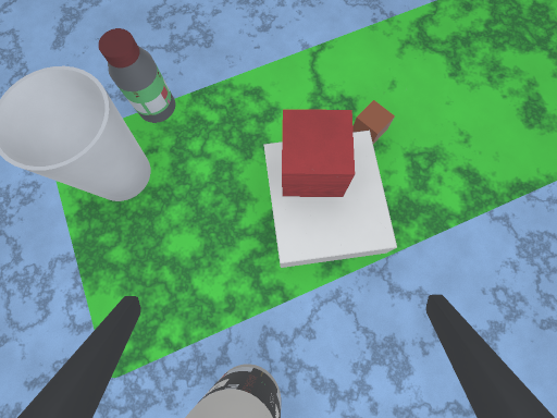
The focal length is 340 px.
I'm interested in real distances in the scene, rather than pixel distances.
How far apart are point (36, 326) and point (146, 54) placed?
0.890ft

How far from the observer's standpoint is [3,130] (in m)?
0.25

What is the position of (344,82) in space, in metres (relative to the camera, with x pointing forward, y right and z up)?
(0.379, 0.074, 0.143)

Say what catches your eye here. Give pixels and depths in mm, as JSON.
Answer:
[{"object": "box", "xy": [332, 216], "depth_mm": 301}, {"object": "bottle", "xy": [136, 75], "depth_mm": 303}, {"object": "cube", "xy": [317, 152], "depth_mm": 258}, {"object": "cup", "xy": [64, 126], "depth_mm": 302}, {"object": "block", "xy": [373, 121], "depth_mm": 334}]

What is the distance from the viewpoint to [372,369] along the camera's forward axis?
29.7 cm

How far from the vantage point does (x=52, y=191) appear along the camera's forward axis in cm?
35.0

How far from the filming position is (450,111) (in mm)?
366

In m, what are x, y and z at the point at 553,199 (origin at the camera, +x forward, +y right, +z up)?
(0.337, 0.275, 0.009)

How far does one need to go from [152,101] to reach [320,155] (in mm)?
189

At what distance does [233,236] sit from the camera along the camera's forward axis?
1.092 ft

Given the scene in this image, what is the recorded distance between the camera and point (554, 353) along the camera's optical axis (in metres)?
0.30

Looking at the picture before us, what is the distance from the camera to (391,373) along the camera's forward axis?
29.6 cm

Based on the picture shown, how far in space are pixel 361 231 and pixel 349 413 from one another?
0.512 feet

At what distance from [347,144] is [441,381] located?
0.728 ft

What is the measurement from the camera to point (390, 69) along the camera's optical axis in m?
0.38

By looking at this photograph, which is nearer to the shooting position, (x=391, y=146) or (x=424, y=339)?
(x=424, y=339)

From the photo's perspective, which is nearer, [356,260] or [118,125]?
[118,125]

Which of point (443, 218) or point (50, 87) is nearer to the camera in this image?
point (50, 87)
